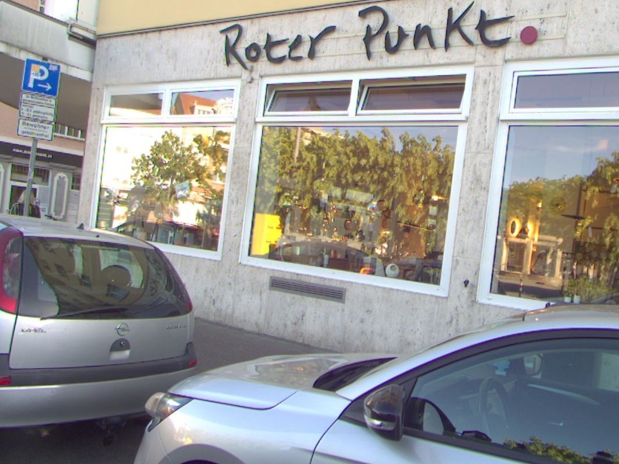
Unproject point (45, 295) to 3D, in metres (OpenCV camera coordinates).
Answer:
(-1.63, 0.39, 3.80)

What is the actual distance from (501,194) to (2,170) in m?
24.8

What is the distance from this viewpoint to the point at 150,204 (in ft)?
34.1

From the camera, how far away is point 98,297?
371 centimetres

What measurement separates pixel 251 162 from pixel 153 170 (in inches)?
151

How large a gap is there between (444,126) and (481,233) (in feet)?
4.31

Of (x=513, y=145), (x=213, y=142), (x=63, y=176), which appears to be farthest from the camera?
(x=63, y=176)

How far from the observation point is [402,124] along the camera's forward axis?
697cm

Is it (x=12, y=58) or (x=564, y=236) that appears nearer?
(x=12, y=58)

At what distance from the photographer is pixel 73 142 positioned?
27.4 meters

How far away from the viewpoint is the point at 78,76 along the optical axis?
423 inches

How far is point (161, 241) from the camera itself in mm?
9669

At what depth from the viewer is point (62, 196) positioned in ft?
88.9

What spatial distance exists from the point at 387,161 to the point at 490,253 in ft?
38.3

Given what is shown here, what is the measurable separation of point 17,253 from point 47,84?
516 cm

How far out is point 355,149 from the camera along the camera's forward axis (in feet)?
53.2

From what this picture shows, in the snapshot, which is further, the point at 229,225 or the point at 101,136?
the point at 101,136

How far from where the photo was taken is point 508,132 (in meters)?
6.19

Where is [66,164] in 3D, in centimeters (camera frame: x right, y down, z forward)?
(-1067, -286, 2716)

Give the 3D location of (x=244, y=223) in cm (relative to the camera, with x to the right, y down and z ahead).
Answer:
(-91, -11, 843)

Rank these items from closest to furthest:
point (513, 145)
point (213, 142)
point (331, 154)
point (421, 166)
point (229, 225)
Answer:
point (513, 145)
point (229, 225)
point (421, 166)
point (331, 154)
point (213, 142)

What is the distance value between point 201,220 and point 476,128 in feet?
14.8

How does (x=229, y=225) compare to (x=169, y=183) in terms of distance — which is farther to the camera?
(x=169, y=183)
